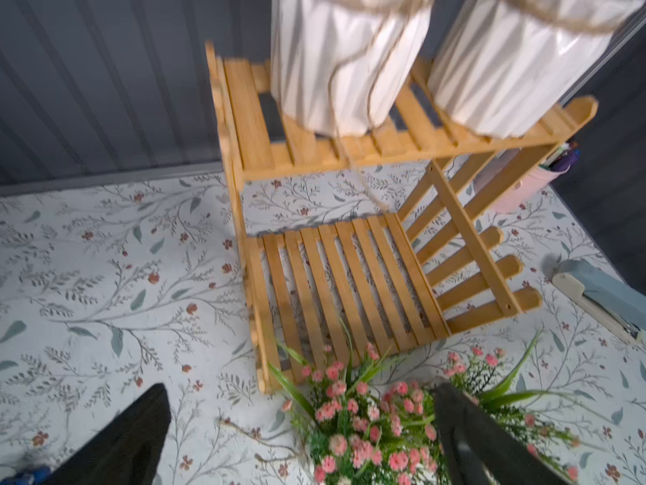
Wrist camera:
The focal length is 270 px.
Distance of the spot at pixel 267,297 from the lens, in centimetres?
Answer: 39.0 cm
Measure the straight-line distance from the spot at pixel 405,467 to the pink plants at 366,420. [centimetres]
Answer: 3.9 cm
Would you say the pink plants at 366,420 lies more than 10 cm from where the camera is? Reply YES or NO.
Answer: YES
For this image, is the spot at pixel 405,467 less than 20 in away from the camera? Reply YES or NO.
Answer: YES
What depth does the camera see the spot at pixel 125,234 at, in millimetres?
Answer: 406 mm
